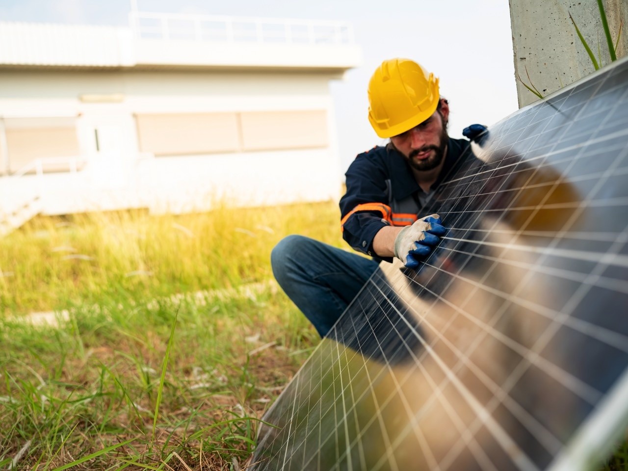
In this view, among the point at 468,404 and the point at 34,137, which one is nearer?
the point at 468,404

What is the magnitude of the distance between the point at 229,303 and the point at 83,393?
1867 millimetres

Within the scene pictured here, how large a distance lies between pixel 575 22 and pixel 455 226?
162 centimetres

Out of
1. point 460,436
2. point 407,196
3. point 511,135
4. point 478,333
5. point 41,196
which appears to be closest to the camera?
point 460,436

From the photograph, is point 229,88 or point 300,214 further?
point 229,88

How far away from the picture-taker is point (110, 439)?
2264 millimetres

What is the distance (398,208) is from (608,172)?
2.32 metres

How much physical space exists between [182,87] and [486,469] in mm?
20938

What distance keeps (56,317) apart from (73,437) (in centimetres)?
265

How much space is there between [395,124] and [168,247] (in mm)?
4138

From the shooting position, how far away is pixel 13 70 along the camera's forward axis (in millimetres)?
17452

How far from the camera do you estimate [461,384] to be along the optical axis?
2.37ft

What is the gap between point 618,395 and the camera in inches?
18.4

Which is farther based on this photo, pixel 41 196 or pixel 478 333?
pixel 41 196

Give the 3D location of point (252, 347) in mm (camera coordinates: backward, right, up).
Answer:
(-3703, -433, -797)

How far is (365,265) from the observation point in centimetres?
334

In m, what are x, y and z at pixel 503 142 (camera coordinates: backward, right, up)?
(-1.66, 0.61, 0.30)

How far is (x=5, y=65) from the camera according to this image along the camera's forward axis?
16.9 m

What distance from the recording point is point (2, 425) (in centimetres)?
242

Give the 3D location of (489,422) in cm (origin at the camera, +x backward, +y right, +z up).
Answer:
(-61, 21, -22)

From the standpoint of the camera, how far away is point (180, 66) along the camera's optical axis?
19.4 metres

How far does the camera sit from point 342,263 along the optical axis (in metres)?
3.29

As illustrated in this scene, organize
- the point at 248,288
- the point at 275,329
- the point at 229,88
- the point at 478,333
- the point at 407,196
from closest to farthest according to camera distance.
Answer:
1. the point at 478,333
2. the point at 407,196
3. the point at 275,329
4. the point at 248,288
5. the point at 229,88
